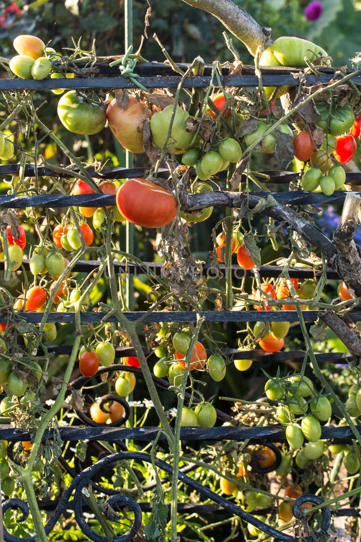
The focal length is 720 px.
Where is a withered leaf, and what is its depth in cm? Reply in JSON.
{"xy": [284, 148], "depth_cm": 107.4}
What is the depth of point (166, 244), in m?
1.085
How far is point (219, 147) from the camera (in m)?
1.053
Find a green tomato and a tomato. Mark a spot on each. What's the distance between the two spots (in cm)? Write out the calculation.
Green tomato: pixel (176, 131), depth ≈ 104.7 cm
Tomato: pixel (145, 203), depth ≈ 103.4 cm
Offset in the image plane ≈ 11.4 cm
Depth offset = 104.7 - 103.4 = 1.3 cm
Distance = sqrt(offset in the image plane^2 + depth offset^2) = sqrt(11.4^2 + 1.3^2) = 11.5 cm
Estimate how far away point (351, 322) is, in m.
1.183
